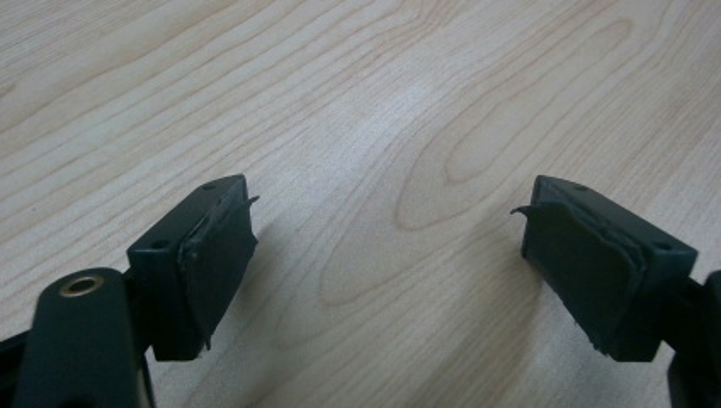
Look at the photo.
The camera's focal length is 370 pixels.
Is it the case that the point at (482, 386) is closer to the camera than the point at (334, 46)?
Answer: yes
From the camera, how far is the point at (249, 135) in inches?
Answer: roughly 4.8 inches
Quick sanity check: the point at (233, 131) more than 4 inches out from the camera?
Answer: yes
